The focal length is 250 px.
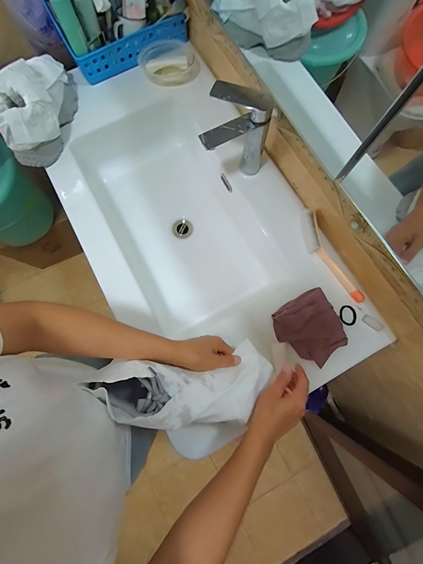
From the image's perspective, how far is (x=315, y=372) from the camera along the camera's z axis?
520 millimetres

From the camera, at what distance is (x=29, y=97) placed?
1.786ft

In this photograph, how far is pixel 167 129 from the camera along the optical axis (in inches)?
29.67

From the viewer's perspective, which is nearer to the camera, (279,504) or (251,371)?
(251,371)

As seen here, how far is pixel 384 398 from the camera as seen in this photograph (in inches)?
28.05

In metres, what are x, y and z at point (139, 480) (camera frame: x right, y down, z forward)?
(-0.337, 0.931, 1.192)

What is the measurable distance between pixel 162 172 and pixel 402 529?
1.796 m

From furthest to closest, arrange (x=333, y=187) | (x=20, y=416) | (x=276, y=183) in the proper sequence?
(x=276, y=183), (x=333, y=187), (x=20, y=416)

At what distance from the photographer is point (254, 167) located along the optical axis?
615 millimetres

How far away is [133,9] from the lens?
2.036 feet

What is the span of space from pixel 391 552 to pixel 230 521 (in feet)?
4.637

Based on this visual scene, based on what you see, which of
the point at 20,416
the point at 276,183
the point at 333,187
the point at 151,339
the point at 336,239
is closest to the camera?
the point at 20,416

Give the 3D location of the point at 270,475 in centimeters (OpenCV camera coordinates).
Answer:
(28.0, 91.8, 120.9)

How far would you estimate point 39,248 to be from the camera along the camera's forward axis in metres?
1.184

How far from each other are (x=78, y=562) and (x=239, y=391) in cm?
26.2

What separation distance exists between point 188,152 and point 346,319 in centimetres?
66.2

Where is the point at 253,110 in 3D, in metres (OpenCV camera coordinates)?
(0.078, -0.321, 0.477)

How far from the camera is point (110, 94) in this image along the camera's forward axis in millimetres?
695

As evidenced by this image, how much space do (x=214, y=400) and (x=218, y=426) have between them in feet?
0.489

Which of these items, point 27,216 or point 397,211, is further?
point 27,216

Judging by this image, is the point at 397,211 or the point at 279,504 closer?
the point at 397,211

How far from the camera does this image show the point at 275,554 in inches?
44.31

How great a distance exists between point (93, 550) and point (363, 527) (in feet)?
4.876
